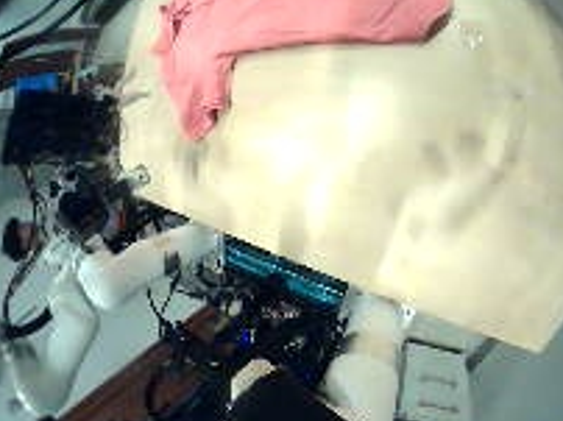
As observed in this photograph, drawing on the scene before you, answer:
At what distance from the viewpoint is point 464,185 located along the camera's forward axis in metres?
0.214

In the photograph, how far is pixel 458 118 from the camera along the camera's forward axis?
20.2cm

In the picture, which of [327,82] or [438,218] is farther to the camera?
[327,82]

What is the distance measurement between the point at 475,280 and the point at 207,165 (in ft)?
1.708

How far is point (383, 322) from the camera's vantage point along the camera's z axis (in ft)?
0.859

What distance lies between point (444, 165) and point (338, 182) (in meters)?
0.148

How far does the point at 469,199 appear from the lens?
0.213 metres

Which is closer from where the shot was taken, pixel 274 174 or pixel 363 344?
pixel 363 344

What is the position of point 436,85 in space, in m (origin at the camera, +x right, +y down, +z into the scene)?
(0.189, -0.169, 0.207)

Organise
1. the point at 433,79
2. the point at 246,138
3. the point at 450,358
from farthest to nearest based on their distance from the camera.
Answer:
1. the point at 450,358
2. the point at 246,138
3. the point at 433,79

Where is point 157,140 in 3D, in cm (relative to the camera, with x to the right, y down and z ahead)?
(-32.5, -19.1, 50.7)

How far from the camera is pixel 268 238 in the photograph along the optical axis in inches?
15.52

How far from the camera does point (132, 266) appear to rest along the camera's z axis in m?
0.344

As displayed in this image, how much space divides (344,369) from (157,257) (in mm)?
396

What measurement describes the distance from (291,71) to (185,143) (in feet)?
0.920

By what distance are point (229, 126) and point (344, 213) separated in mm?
258

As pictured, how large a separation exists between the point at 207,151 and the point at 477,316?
0.579 meters

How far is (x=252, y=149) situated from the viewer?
0.367 meters

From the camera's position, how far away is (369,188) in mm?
283

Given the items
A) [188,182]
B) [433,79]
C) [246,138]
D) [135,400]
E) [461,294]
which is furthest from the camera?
[135,400]

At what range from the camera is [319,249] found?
345 millimetres

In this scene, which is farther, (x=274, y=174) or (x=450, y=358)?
(x=450, y=358)

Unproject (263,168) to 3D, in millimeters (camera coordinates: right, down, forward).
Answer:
(-31, -73, 365)
